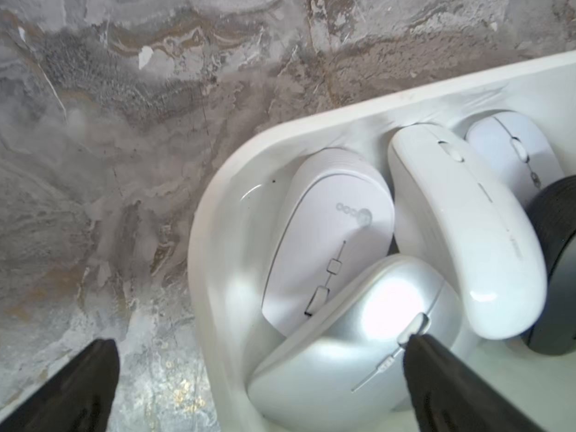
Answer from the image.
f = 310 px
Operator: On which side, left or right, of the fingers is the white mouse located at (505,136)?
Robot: Right.
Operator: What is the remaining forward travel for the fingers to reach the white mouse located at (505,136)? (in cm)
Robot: 11.1 centimetres.
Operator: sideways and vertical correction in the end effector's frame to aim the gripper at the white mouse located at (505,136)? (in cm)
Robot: Right: 14.5 centimetres; up: 2.2 centimetres.
